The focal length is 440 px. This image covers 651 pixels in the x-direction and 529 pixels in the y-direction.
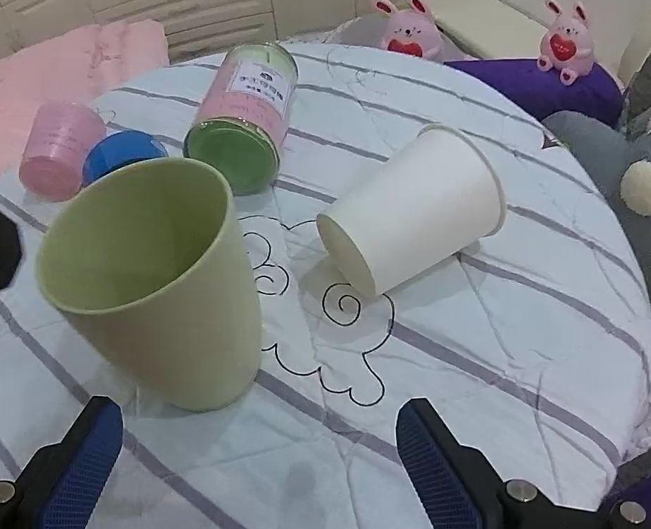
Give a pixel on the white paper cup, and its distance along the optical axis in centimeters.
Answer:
(414, 218), 20.9 centimeters

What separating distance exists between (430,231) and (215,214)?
104mm

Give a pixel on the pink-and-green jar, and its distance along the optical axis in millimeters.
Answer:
[248,119], 260 millimeters

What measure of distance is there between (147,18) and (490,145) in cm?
183.6

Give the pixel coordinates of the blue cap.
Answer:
[122, 154]

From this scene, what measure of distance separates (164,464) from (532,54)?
49.82 inches

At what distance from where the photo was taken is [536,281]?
23.9 cm

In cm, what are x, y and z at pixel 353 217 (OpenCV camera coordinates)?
(1.4, -2.2, 20.8)

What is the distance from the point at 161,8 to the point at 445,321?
1930 mm

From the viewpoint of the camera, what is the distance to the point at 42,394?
0.653 ft

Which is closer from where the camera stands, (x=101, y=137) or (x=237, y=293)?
(x=237, y=293)

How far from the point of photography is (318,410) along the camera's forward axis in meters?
0.197

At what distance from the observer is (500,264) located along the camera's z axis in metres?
0.248

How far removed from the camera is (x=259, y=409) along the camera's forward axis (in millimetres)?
198

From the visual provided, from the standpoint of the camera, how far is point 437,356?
212 millimetres

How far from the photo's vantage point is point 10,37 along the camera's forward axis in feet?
4.562

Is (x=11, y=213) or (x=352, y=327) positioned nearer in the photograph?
(x=352, y=327)

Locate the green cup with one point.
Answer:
(160, 285)

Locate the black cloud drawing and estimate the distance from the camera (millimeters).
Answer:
(322, 331), 226 millimeters

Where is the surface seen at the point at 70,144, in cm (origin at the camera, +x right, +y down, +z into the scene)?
(-19.7, -9.9, 29.3)

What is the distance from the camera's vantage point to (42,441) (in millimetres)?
180

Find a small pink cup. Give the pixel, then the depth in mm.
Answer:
(54, 147), 285 mm
